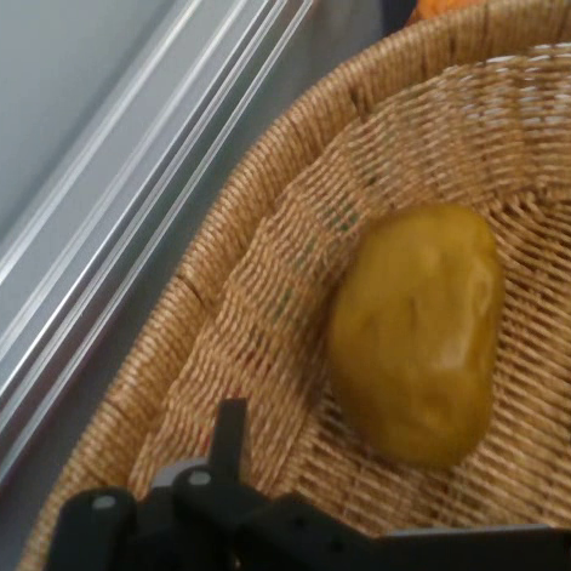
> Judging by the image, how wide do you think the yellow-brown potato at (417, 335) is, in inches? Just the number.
2.2
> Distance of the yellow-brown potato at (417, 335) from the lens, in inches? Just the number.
9.5
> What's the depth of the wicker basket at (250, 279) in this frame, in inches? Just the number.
10.5
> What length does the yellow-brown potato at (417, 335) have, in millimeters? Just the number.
91
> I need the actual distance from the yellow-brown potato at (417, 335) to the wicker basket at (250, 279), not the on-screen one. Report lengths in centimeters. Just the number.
6.4
